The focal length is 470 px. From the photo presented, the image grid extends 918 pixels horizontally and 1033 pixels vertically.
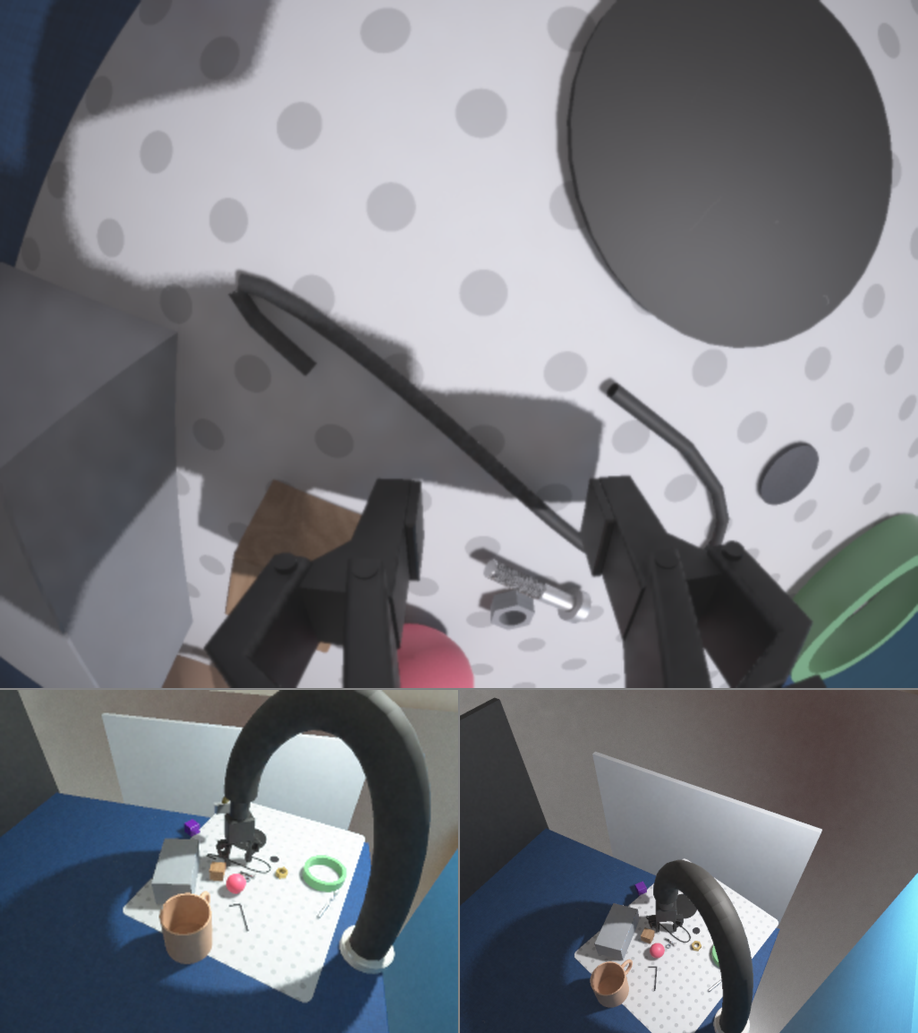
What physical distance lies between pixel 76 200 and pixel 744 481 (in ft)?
0.67

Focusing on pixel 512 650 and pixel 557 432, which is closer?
pixel 557 432

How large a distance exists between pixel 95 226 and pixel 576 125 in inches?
4.69

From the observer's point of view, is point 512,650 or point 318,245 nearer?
point 318,245

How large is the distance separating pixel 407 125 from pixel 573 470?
0.09 metres

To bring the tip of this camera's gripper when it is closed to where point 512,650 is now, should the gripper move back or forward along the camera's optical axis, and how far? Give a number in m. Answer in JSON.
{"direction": "forward", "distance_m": 0.041}

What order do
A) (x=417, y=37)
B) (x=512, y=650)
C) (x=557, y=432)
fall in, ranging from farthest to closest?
(x=512, y=650) > (x=557, y=432) > (x=417, y=37)

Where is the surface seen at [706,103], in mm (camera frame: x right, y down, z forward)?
(51, -50, 79)

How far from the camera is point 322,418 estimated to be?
0.367ft

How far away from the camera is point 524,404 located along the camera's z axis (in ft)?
0.36

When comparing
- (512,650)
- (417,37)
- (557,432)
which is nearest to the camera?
(417,37)

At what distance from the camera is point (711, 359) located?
0.341ft

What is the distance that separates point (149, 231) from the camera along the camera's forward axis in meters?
0.10

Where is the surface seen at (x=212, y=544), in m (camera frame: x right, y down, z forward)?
(-0.083, 0.068, 0.133)

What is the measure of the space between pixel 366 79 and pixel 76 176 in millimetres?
82

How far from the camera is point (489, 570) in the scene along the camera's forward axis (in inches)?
4.81

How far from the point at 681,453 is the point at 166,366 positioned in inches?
5.34

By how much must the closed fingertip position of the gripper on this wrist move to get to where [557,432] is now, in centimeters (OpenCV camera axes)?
(1.3, -1.8, 0.4)

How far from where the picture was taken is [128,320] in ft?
0.32

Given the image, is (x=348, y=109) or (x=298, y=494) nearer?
(x=348, y=109)

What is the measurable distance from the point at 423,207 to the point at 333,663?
0.18 m

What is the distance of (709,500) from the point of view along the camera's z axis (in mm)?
121

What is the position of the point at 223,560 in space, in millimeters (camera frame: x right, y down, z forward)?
(-81, 75, 135)

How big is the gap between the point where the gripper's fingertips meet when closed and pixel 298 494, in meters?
0.06

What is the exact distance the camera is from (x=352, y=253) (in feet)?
0.32

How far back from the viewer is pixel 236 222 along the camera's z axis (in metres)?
0.09
